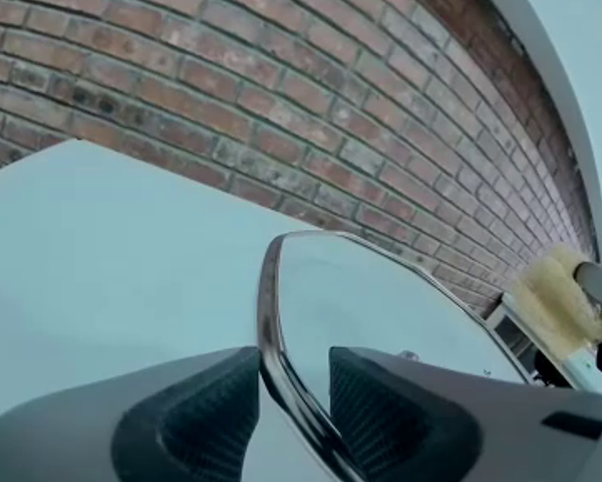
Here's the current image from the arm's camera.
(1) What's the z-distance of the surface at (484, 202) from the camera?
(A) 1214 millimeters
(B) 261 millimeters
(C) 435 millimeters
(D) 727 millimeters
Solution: (D)
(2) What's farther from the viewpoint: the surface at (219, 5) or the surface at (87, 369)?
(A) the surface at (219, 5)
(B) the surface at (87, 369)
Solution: (A)
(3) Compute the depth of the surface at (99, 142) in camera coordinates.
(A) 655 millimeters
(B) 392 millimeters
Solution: (B)
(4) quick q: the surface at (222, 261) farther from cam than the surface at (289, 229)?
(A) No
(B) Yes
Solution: (A)
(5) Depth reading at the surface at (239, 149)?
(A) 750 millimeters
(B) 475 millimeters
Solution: (B)
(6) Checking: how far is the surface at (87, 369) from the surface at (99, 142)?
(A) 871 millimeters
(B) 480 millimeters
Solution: (B)
